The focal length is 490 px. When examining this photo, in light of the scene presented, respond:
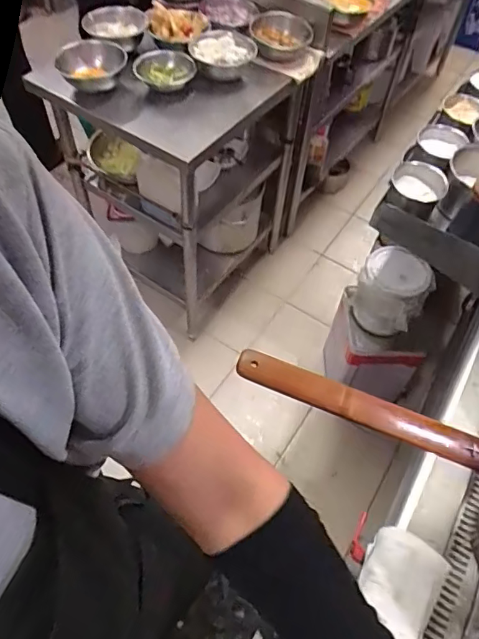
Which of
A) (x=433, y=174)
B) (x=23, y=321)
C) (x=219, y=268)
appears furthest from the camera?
(x=219, y=268)

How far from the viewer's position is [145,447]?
298 mm

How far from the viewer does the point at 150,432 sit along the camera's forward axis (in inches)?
11.68

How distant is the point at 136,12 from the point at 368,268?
37.09 inches

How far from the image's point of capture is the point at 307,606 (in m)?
0.366

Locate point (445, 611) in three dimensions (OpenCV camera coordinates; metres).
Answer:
(0.305, 0.431, 0.748)

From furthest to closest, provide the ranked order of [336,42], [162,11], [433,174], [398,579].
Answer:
[336,42] > [162,11] > [433,174] > [398,579]

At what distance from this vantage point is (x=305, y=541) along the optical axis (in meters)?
0.374

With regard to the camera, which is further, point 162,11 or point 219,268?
point 219,268

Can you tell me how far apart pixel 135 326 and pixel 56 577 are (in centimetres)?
14.2

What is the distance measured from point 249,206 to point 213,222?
141 millimetres

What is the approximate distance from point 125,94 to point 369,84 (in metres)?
1.303

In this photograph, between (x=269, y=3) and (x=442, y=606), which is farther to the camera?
(x=269, y=3)

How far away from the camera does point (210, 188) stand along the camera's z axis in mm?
1521

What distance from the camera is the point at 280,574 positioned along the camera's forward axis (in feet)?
1.217

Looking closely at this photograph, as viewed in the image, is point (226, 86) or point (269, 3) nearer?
point (226, 86)

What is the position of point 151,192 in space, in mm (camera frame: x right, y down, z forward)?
(-246, -356, 1342)

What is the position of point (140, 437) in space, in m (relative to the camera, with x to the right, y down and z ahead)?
(-0.059, 0.070, 0.294)

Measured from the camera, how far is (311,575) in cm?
36.8

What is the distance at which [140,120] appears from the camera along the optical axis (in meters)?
1.193

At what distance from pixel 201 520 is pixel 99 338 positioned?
0.156m

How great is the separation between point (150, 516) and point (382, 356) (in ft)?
3.340

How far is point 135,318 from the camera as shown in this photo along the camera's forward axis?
0.292 meters
